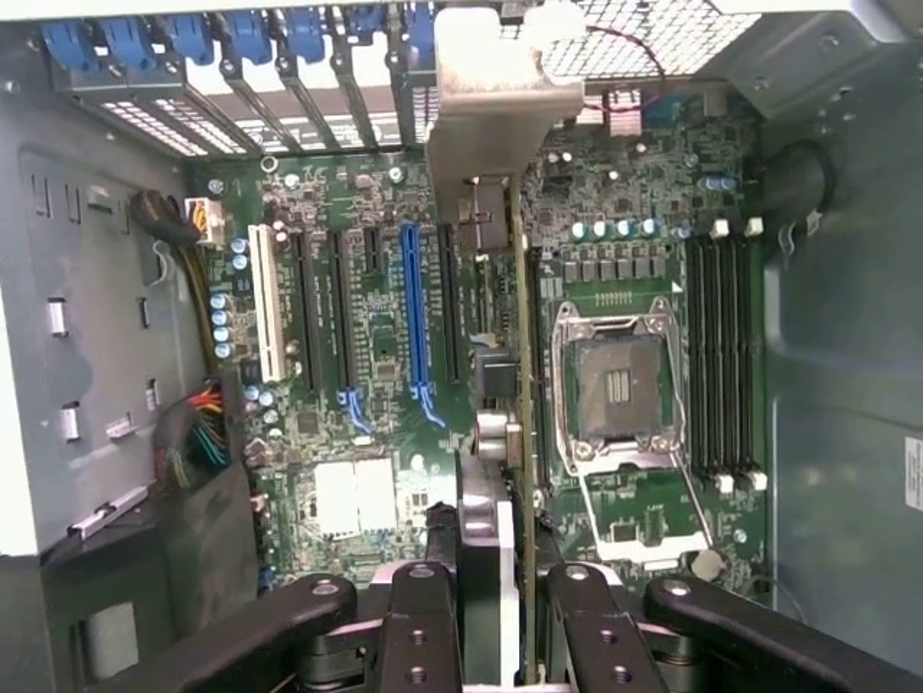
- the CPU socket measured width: 74 millimetres.
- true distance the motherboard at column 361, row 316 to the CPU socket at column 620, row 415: 162 millimetres.
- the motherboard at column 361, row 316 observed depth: 325 millimetres.
